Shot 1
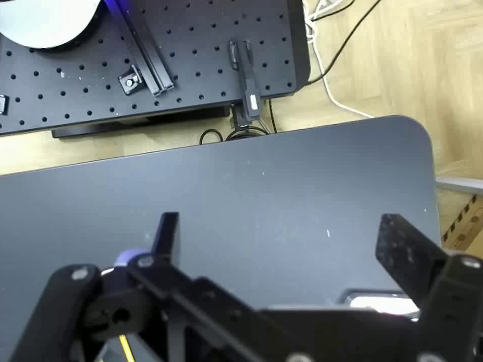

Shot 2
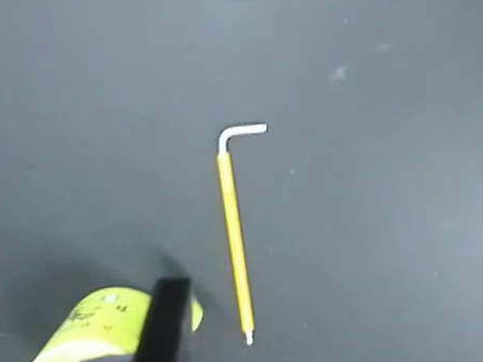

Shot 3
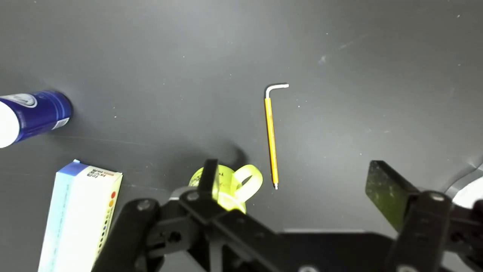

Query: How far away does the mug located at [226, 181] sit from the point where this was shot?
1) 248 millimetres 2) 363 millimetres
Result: 2)
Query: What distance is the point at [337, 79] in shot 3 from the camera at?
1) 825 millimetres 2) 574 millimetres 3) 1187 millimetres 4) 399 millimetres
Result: 4)
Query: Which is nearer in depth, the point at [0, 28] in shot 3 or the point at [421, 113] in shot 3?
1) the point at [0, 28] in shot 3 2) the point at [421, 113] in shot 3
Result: 1)
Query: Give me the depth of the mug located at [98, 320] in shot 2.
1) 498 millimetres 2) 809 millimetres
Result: 1)
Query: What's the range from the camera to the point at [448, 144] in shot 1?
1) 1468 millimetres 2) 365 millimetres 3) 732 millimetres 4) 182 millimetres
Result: 1)
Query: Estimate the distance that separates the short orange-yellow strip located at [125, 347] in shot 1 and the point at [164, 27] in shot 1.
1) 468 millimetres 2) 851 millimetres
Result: 1)
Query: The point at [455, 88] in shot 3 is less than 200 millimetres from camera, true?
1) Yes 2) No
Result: 2)
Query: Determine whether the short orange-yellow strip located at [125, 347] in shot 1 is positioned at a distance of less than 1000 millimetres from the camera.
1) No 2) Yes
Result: 2)
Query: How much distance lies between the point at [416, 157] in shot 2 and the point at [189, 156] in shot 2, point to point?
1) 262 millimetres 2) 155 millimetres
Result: 2)
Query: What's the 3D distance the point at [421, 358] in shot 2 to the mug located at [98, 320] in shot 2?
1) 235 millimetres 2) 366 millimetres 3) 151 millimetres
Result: 1)
